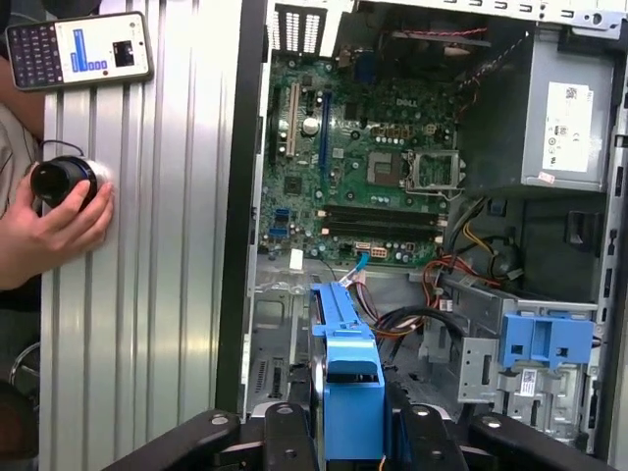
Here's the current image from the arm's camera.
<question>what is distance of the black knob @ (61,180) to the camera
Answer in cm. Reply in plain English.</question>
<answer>The z-distance from the camera to the black knob @ (61,180) is 43.5 cm.</answer>
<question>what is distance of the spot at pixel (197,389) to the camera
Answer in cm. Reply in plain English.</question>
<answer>The z-distance from the camera to the spot at pixel (197,389) is 49.9 cm.</answer>
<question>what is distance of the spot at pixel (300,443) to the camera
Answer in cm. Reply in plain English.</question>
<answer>The z-distance from the camera to the spot at pixel (300,443) is 9.2 cm.</answer>
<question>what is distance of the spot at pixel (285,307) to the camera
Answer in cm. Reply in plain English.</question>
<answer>The z-distance from the camera to the spot at pixel (285,307) is 49.9 cm.</answer>
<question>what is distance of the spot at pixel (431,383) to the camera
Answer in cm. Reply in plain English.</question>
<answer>The z-distance from the camera to the spot at pixel (431,383) is 49.9 cm.</answer>
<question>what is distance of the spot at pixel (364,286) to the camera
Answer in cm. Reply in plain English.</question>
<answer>The z-distance from the camera to the spot at pixel (364,286) is 47.6 cm.</answer>
